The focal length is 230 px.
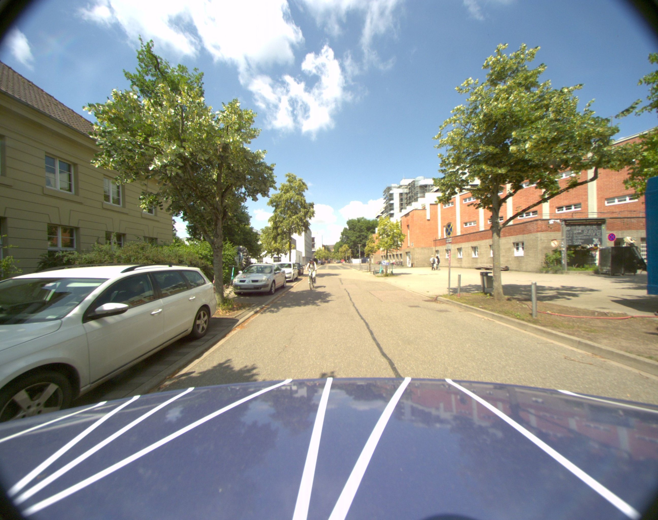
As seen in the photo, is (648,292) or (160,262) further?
(160,262)

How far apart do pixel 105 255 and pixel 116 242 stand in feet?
28.0

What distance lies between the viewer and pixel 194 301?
4465mm

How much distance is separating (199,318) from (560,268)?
2264 centimetres

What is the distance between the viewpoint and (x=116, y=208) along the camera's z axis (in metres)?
13.4

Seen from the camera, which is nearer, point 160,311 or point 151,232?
point 160,311

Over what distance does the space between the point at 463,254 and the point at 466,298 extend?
827 inches

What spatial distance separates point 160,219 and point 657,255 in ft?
75.8

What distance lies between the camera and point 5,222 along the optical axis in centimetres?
884

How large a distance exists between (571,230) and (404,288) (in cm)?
1334

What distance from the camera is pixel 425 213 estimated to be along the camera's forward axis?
35.7 metres

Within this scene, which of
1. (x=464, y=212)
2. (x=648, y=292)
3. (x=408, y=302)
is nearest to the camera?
(x=648, y=292)

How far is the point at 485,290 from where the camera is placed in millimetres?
9146

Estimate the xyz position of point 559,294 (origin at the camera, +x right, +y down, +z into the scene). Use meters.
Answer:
(9.30, 1.31, 9.38)

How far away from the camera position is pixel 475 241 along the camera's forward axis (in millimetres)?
25504

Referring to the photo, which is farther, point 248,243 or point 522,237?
point 248,243

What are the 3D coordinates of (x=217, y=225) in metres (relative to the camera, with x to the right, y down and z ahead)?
(-3.36, -1.09, 6.86)

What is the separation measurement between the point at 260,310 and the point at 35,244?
414 inches

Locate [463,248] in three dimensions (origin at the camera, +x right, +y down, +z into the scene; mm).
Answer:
(16097, -1652, 27809)

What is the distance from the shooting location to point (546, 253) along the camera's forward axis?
17.8m

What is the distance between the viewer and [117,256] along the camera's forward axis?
870 centimetres

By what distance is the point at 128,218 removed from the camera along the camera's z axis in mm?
14219

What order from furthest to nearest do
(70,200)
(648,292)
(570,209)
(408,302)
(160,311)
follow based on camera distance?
1. (570,209)
2. (70,200)
3. (408,302)
4. (648,292)
5. (160,311)
